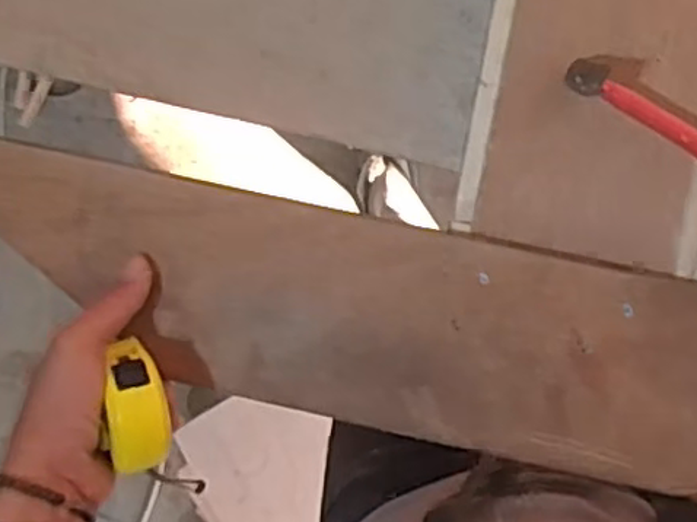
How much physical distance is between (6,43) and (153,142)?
3.218ft

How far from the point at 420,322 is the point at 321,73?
19.0 cm

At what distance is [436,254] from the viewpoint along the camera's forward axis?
0.48 m

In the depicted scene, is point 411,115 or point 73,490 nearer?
point 73,490

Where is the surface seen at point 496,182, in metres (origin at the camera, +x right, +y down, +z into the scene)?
(0.088, -0.046, 0.490)

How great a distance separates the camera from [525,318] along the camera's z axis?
48.4 centimetres

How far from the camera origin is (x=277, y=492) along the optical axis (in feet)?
5.02

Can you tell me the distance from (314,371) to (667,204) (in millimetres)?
228

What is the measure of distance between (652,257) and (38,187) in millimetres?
360

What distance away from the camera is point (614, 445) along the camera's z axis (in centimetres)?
48.6

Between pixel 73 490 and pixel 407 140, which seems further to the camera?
pixel 407 140

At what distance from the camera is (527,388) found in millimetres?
491

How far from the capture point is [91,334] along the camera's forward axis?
48.3 cm

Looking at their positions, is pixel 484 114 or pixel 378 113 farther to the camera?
pixel 378 113

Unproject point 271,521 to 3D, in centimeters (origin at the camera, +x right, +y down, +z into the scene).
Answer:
(-12.7, 44.8, 154.6)

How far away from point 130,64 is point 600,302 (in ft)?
1.21

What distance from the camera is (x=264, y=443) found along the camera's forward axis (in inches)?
59.56

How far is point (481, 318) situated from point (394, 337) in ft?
0.17

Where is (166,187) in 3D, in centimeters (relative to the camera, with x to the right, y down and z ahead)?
(-10.4, -4.4, 50.2)

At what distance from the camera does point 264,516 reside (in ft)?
5.08

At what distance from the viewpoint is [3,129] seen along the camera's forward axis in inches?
64.39
